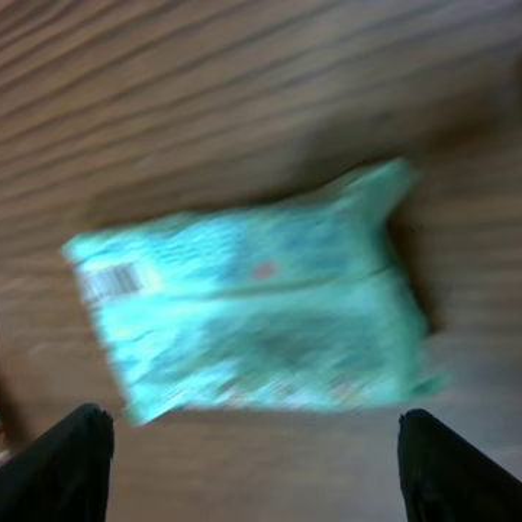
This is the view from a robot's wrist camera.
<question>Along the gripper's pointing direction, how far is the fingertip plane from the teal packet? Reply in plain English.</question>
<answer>The axial distance from the jaws to the teal packet is 55 mm.</answer>
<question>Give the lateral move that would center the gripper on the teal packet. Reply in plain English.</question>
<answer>The side offset from the fingertips to the teal packet works out to 3 mm left.</answer>
